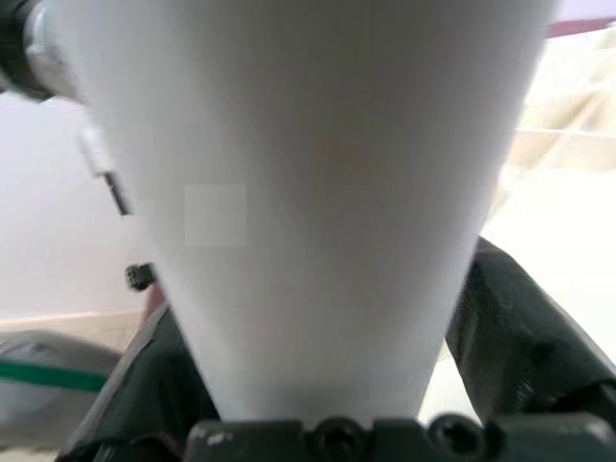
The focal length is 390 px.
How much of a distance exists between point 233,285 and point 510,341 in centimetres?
4.4

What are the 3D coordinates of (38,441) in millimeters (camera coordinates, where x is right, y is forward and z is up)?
(-177, 257, -141)

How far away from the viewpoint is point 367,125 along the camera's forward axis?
42mm

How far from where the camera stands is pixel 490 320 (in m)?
0.065

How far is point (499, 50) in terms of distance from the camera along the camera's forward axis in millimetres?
40

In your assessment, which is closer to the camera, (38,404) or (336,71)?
(336,71)

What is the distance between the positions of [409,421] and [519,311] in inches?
0.97

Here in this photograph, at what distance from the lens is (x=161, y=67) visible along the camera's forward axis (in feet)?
0.140

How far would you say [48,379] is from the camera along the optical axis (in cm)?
27.8

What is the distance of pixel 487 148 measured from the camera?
1.91 inches

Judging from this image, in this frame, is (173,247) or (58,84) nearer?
(173,247)

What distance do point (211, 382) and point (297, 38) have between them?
5.7cm

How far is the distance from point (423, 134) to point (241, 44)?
0.069 ft

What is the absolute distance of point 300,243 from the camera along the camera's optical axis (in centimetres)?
5.0

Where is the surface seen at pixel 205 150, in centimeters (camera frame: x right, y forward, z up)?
(-1.2, 4.6, 0.9)

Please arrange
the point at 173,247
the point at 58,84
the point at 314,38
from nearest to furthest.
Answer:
the point at 314,38
the point at 173,247
the point at 58,84

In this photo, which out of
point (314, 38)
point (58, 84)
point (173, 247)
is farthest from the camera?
point (58, 84)

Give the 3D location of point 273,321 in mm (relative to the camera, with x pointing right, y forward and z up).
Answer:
(-5, 60, -15)

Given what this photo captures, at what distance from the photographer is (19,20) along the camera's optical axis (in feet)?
0.684

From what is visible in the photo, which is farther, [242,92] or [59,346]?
[59,346]

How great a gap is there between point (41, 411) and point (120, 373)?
0.879 ft

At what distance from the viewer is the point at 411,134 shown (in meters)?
0.042

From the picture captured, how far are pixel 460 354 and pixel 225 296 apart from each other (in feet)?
0.153
